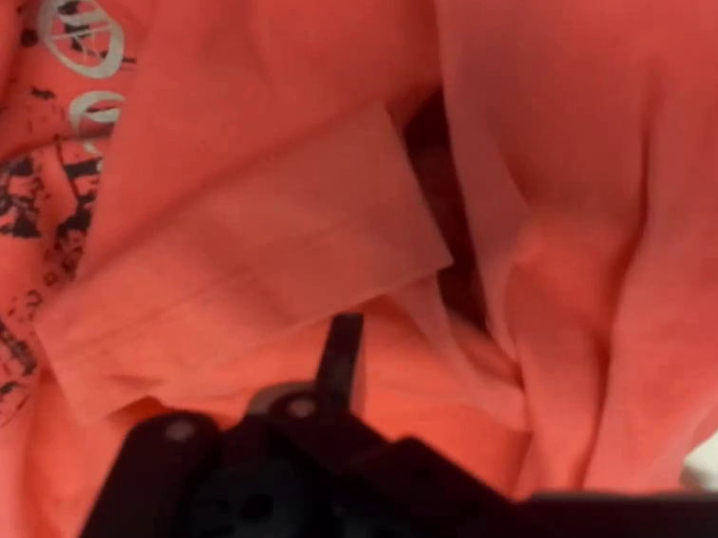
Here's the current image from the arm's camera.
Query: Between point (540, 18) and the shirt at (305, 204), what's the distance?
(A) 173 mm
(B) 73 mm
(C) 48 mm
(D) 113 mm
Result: (B) 73 mm
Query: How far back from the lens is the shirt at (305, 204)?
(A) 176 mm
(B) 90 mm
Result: (A) 176 mm
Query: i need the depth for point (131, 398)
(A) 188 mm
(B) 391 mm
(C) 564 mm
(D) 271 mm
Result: (A) 188 mm
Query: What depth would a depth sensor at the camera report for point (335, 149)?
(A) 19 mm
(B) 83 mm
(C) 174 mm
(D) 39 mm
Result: (C) 174 mm
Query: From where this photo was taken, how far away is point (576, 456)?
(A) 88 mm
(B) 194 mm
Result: (B) 194 mm
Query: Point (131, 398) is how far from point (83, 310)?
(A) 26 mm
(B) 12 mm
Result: (A) 26 mm
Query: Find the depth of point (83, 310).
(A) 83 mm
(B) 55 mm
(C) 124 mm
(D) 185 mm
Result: (D) 185 mm
